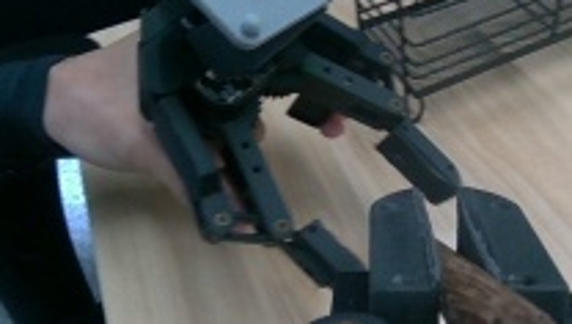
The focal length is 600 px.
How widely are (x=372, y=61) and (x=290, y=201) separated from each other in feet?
0.355

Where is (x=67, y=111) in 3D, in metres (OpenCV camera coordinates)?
(-0.092, -0.021, 0.278)

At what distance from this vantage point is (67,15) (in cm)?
125.9

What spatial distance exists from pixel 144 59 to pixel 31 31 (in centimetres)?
113.5

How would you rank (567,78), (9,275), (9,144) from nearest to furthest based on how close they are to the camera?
1. (9,144)
2. (567,78)
3. (9,275)

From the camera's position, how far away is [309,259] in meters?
0.232

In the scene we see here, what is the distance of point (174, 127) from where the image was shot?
0.745 feet

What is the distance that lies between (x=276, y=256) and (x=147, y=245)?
7.4 cm

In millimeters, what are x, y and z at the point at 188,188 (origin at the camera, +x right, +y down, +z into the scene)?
(-34, 10, 226)

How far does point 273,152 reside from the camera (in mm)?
370

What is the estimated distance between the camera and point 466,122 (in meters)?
0.354

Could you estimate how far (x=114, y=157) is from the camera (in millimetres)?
271

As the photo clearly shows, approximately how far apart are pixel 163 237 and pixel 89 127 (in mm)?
89

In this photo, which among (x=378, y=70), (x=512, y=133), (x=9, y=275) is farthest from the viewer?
(x=9, y=275)

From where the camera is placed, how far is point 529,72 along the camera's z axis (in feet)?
1.226

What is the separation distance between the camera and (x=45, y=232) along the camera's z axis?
1.658ft

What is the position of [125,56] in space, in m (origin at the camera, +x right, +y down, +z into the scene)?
(-0.064, -0.043, 0.264)

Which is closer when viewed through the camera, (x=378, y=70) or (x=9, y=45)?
(x=378, y=70)

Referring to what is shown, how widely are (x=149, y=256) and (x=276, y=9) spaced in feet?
0.598

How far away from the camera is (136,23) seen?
1.641 feet

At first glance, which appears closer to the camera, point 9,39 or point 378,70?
point 378,70

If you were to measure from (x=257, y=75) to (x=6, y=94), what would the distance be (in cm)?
12.5

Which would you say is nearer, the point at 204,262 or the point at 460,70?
the point at 204,262
